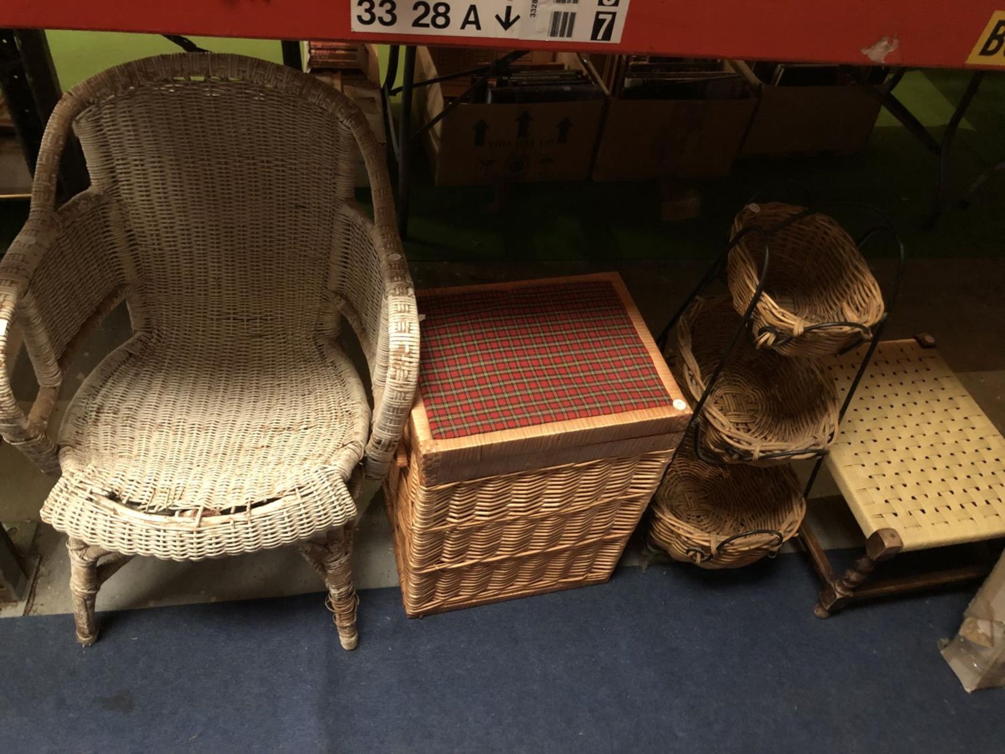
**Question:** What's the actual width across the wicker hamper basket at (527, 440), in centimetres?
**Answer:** Roughly 41.3 centimetres

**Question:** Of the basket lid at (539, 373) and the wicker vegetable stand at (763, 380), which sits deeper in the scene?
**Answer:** The wicker vegetable stand

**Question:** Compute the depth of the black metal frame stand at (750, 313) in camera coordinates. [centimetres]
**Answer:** Roughly 187.5 centimetres

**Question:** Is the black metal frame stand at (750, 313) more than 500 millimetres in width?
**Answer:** No

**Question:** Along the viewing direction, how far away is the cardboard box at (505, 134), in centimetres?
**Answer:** Roughly 278.0 centimetres

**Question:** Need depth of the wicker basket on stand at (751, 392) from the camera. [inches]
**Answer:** Roughly 88.7 inches

